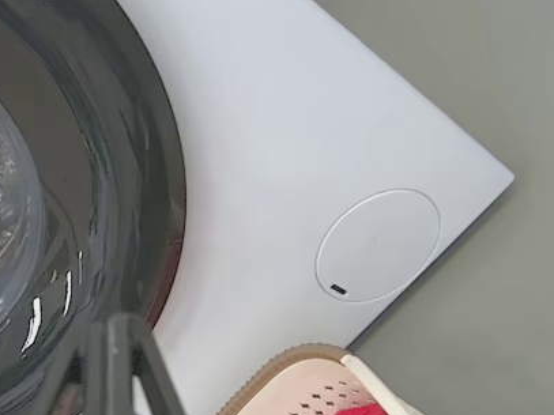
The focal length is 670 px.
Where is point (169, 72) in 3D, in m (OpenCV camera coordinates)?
(-0.067, -0.085, 0.424)

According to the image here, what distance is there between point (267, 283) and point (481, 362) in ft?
0.566

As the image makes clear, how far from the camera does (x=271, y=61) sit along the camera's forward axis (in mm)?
450

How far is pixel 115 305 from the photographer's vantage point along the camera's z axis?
1.552 ft

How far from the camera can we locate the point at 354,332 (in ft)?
2.015

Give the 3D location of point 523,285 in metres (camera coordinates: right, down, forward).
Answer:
(0.185, 0.061, 0.578)

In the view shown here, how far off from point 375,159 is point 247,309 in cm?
15.5

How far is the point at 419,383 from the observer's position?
59.6 centimetres

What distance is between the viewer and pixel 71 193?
1.431 feet

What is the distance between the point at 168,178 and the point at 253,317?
17.5cm

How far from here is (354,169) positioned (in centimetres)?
52.1

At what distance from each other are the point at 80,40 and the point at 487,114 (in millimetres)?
421

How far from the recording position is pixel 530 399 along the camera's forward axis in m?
0.531

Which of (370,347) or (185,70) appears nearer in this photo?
(185,70)

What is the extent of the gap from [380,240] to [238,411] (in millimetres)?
176

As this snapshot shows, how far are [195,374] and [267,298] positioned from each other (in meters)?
0.095

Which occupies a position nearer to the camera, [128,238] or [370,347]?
[128,238]

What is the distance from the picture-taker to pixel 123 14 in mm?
375

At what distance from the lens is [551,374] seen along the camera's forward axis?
530 millimetres

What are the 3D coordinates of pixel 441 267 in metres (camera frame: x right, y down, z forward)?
(0.138, 0.053, 0.631)
